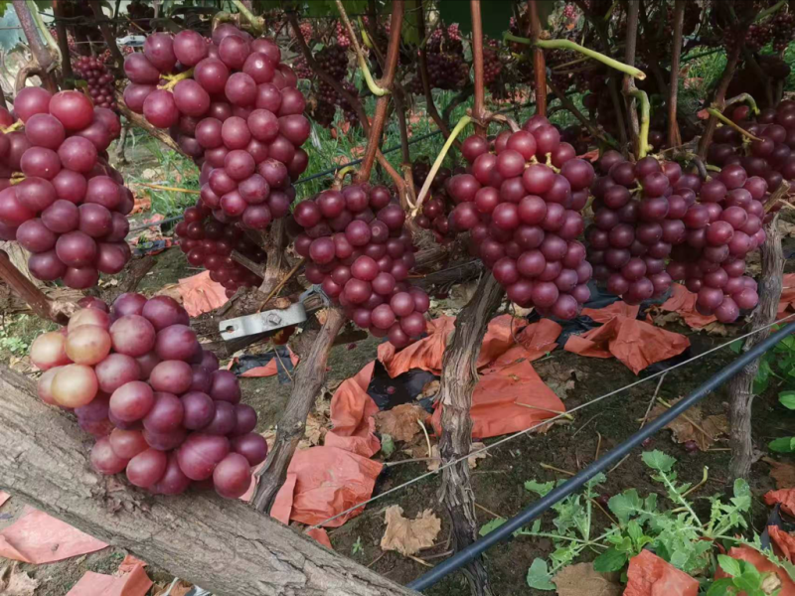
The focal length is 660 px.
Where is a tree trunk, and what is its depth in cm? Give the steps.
Pixel: (748, 372)
Endpoints: (732, 477), (776, 215)
Span in pixels = sqrt((776 - 732)**2 + (477 - 215)**2) = 266 px
Physical span ~ 40.1 cm
Distance = focal length * physical span / span in pixels = 660 * 40.1 / 266 = 99.5 cm
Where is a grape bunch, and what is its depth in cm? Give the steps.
Pixel: (150, 397)
Endpoints: (67, 328), (249, 481)
Span in pixels = sqrt((249 - 67)**2 + (481 - 328)**2) = 238 px
Physical span ~ 16.8 cm
Distance = focal length * physical span / span in pixels = 660 * 16.8 / 238 = 46.6 cm
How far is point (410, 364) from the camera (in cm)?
150.0
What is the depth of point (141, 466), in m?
0.46
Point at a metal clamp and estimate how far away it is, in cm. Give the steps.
Pixel: (275, 317)
Endpoints: (221, 336), (328, 298)
Span in pixels = sqrt((328 - 221)**2 + (336 - 298)**2) = 114 px
Physical span ~ 12.5 cm
Distance = focal length * physical span / span in pixels = 660 * 12.5 / 114 = 72.4 cm
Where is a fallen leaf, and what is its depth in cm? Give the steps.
Pixel: (691, 429)
Endpoints: (649, 414), (727, 432)
Span in pixels = sqrt((727 - 649)**2 + (432 - 414)**2) = 80 px
Physical span ~ 14.6 cm
Distance = focal length * physical span / span in pixels = 660 * 14.6 / 80 = 120.5 cm
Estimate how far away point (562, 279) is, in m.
0.60
